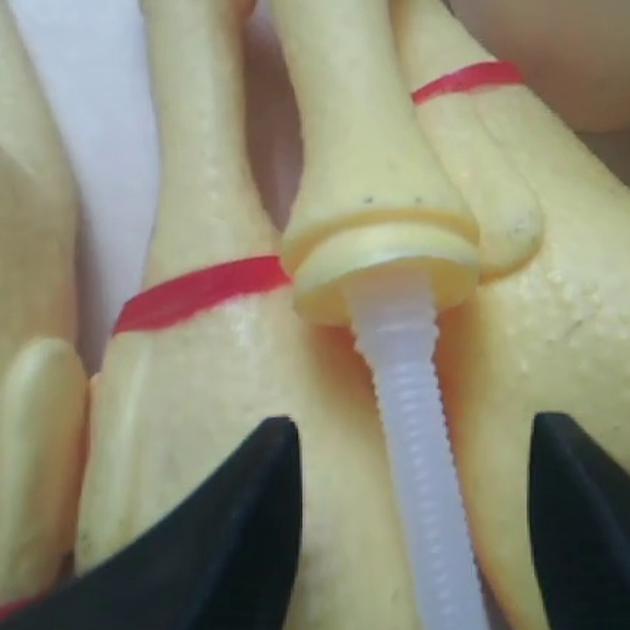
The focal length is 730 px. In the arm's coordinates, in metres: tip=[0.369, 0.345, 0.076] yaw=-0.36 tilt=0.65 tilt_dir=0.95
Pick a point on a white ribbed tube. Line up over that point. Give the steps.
White ribbed tube: at (391, 303)
Where the gripper would land: (413, 476)
Offset right in the picture ≈ -0.005 m
Offset up in the picture ≈ 0.031 m
Picture right, in the arm's axes = (cos(yaw), sin(yaw)) = (cos(-0.36), sin(-0.36)) = (0.936, -0.352)
Picture up, in the arm's axes = (-sin(yaw), cos(yaw)) = (0.352, 0.936)
Move = offset right · picture right + offset up · picture up = -0.005 · (0.936, -0.352) + 0.031 · (0.352, 0.936) = (0.006, 0.031) m
New position = tip + move = (0.369, 0.345) + (0.006, 0.031) = (0.375, 0.376) m
Length of the move = √(0.006² + 0.031²) = 0.032 m
Lined up before moving (within 0.02 m)? 0.032 ≥ 0.02, so no
